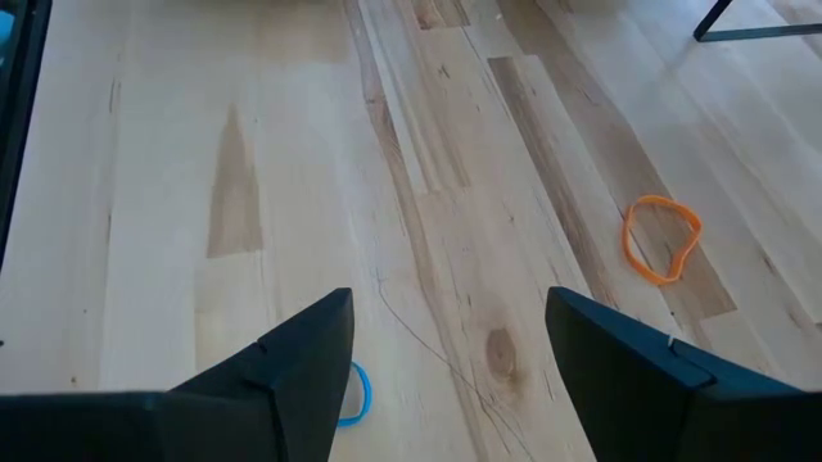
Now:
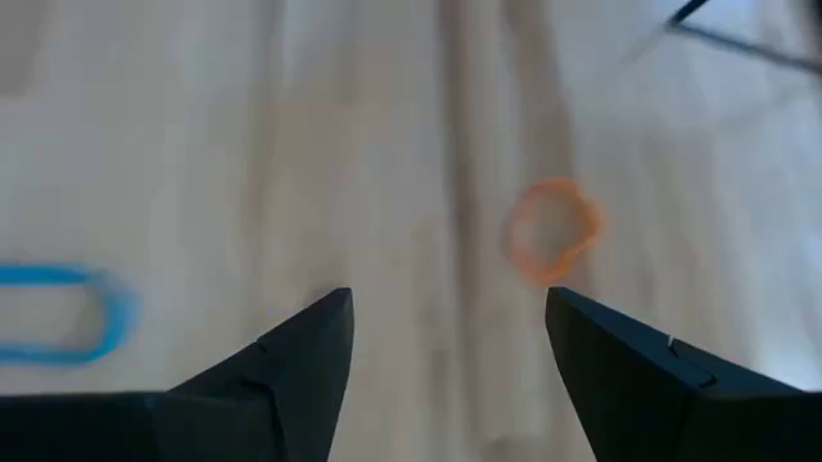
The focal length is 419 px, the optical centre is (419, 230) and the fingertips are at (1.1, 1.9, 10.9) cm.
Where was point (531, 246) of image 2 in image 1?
[649, 256]
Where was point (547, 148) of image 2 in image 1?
[628, 171]
